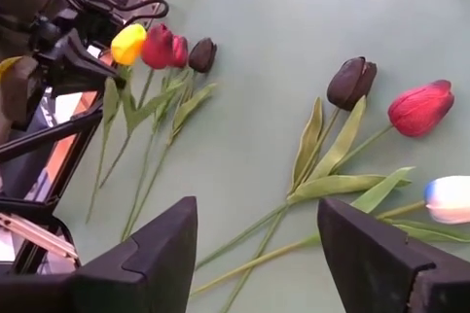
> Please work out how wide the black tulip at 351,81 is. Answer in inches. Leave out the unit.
1.2
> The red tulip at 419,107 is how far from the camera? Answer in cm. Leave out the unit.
23.0
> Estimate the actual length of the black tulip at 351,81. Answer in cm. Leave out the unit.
4.6
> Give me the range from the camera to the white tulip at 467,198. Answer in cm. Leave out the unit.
19.9
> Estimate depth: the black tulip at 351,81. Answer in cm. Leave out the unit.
26.8
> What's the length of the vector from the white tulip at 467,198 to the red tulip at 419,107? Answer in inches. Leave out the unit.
2.8
